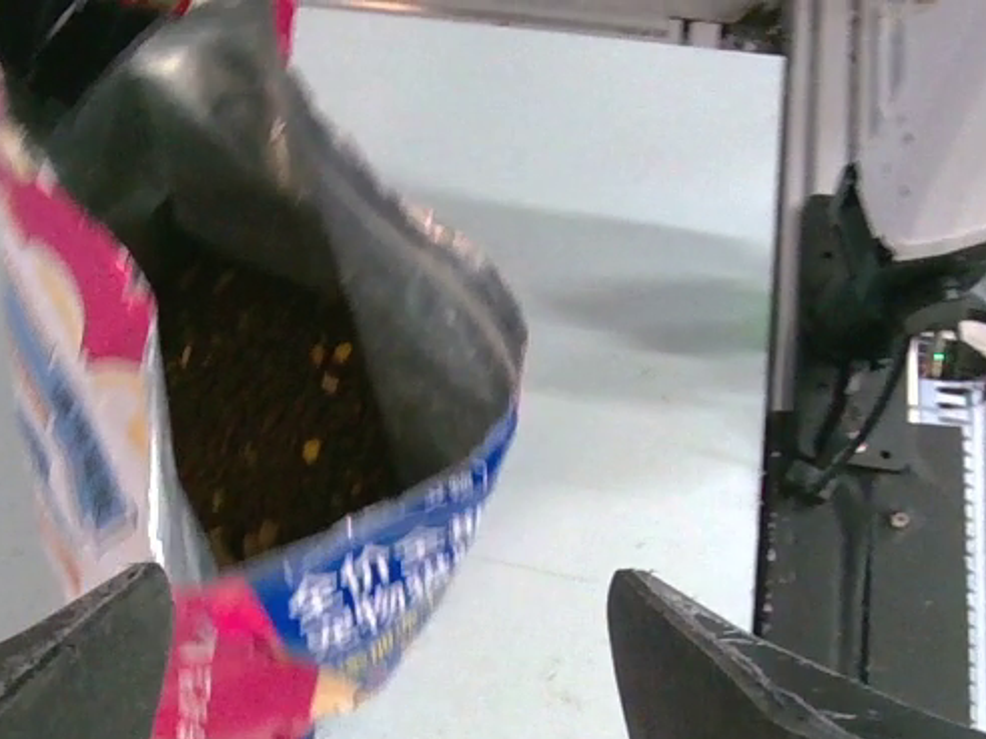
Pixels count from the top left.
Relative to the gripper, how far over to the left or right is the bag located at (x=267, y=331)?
That's 4.6cm left.

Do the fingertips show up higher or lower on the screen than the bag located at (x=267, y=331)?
The fingertips are lower in the image.

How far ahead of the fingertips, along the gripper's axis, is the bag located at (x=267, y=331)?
The bag located at (x=267, y=331): 17.7cm.

